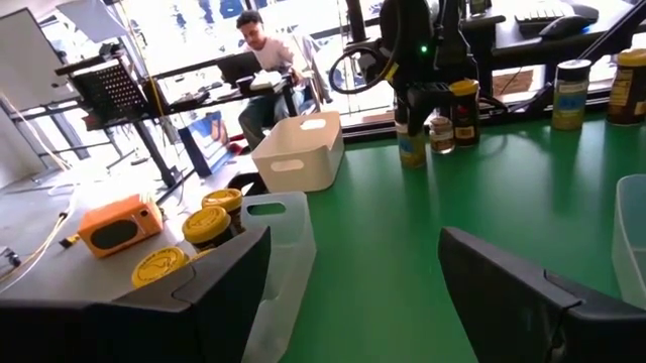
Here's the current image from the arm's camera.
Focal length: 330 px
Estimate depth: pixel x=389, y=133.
Pixel x=389, y=133 sits about 27.1 in away.

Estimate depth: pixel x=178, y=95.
Pixel x=178, y=95 sits about 86.1 in away.

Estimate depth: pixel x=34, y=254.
Pixel x=34, y=254 sits about 97.3 in away.

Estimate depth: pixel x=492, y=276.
Pixel x=492, y=276 sits about 3.1 in away.

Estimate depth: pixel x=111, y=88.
Pixel x=111, y=88 sits about 83.8 in away.

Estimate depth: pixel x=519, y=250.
Pixel x=519, y=250 sits about 14.1 in away.

